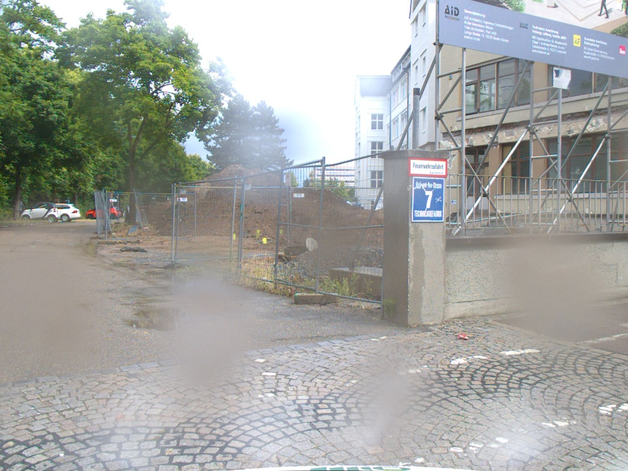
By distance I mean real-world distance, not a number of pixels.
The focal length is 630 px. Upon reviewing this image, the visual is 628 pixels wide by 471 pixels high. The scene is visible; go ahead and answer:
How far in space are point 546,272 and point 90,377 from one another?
19.9 ft

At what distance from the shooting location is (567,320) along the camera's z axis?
784cm

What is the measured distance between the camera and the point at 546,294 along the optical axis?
862 cm

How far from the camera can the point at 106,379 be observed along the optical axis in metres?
5.17

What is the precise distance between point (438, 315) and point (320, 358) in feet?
7.02

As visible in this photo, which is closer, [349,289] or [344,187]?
[349,289]

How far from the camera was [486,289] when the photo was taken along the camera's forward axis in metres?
8.02

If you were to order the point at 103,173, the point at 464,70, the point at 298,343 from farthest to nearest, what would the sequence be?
the point at 103,173, the point at 464,70, the point at 298,343

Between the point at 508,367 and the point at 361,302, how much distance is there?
3.27 meters

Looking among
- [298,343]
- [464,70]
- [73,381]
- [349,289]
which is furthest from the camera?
[349,289]

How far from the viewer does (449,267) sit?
25.0 ft

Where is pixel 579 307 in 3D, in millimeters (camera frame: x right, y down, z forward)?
(3671, 949, 8704)

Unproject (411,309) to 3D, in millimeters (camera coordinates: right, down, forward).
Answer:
(1129, 820, 7316)

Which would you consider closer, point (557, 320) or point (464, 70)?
point (557, 320)

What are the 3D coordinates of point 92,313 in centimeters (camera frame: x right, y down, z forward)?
(-284, 95, 819)

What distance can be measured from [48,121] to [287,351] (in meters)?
38.3

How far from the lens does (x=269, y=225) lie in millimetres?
29717

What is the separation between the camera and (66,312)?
8.34 m

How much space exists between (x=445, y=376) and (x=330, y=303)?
135 inches

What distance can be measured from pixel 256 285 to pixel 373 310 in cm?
344

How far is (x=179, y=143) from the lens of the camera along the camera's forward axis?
36959 mm

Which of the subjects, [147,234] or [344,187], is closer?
[344,187]

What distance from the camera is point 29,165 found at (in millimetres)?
40968
